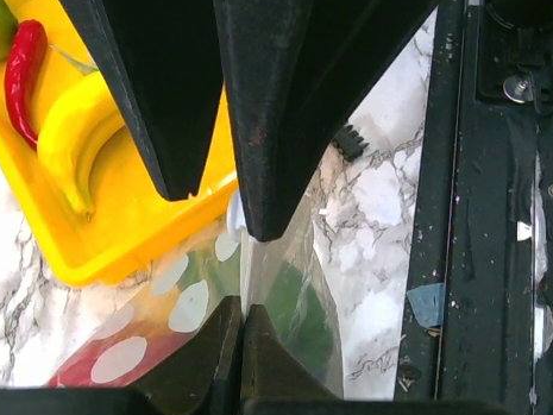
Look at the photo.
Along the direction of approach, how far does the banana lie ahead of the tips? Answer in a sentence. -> For the fingertips to be even with the banana, the arm must advance 23.7 cm.
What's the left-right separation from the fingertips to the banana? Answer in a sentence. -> Taken left-right from the claw, the banana is located 13.2 cm left.
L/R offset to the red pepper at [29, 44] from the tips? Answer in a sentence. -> The horizontal offset in the image from the tool tip to the red pepper is 21.7 cm left.
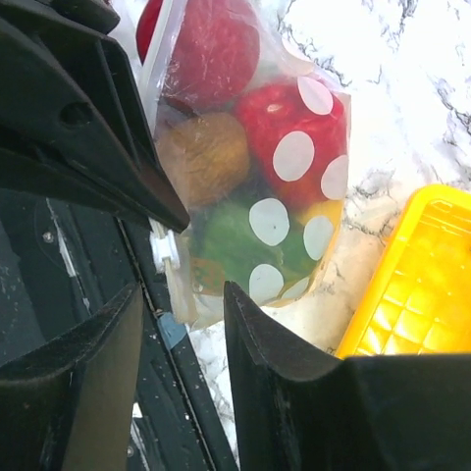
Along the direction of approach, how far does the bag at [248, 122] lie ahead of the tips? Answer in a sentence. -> For the fingertips to be even with the bag at [248, 122], the arm must advance 9.8 cm.
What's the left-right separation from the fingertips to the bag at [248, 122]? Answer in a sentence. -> Taken left-right from the claw, the bag at [248, 122] is located 3.4 cm right.
